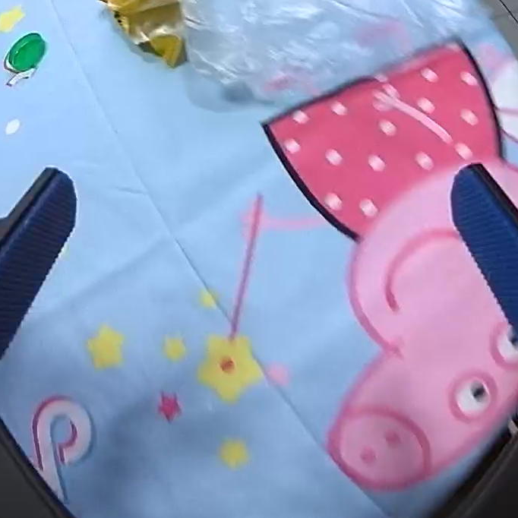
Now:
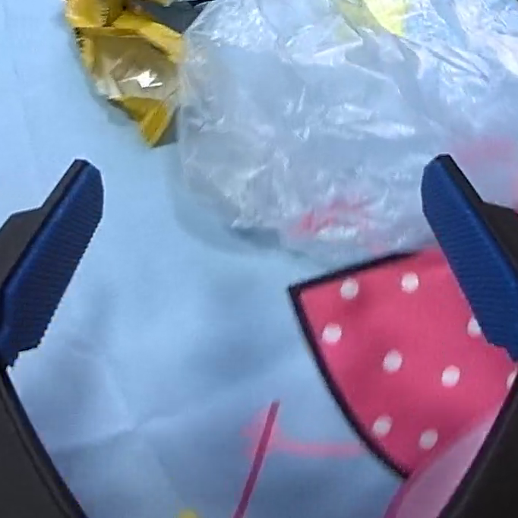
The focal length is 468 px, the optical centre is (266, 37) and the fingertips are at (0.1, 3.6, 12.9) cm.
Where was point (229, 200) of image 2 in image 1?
[219, 71]
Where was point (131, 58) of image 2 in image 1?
[154, 21]
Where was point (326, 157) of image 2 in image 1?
[272, 36]
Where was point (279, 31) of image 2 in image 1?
out of view
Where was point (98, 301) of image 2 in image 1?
[140, 162]
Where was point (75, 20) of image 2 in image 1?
[114, 7]
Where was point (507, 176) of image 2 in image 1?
[396, 39]
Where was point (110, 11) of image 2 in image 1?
out of view
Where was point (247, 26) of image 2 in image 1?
out of view
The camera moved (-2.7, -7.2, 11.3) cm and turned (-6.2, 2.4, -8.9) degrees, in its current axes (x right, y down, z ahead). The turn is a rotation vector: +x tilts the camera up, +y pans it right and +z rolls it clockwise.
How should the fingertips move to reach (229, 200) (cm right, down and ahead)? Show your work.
Match in image 1: (219, 71)
Lens distortion: small
With the camera's turn undone = (219, 71) rotated by (6.2, -2.4, 8.9) degrees = (198, 11)
Parallax in y = 11 − 200 = -189 px
Pixels from centre = 11 − 37 = -26 px
Depth = (focal length × move down − pixels from centre × move ahead) ÷ parallax = (468 × (-7.2) − (-26) × 11.3) ÷ (-189) = (-3369.6 − (-293.8)) ÷ (-189) = -3075.8 ÷ (-189) = 16.3 cm
Right of the camera ≈ -1.3 cm
Down from the camera ≈ 5.9 cm
Offset = (right, down, depth) − fingertips = (-1.3, 5.9, 16.3) − (0.1, 3.6, 12.9) = (-1.4, 2.3, 3.4) cm
Between the fingers? no
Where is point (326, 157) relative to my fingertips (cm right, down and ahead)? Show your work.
Match in image 1: (272, 36)
Lens distortion: small
With the camera's turn undone = (272, 36) rotated by (6.2, -2.4, 8.9) degrees = (256, -15)
Parallax in y = -15 − 157 = -172 px
Pixels from centre = -15 − 37 = -52 px
Depth = (focal length × move down − pixels from centre × move ahead) ÷ parallax = (468 × (-7.2) − (-52) × 11.3) ÷ (-172) = (-3369.6 − (-587.6)) ÷ (-172) = -2782 ÷ (-172) = 16.2 cm
Right of the camera = (x − centre x) × depth ÷ focal length = (326 − 266) × 16.2 ÷ 468 = 2.1 cm
Down from the camera = (y − centre y) × depth ÷ focal length = (157 − 37) × 16.2 ÷ 468 = 4.2 cm
Offset = (right, down, depth) − fingertips = (2.1, 4.2, 16.2) − (0.1, 3.6, 12.9) = (2.0, 0.6, 3.3) cm
Between the fingers? no
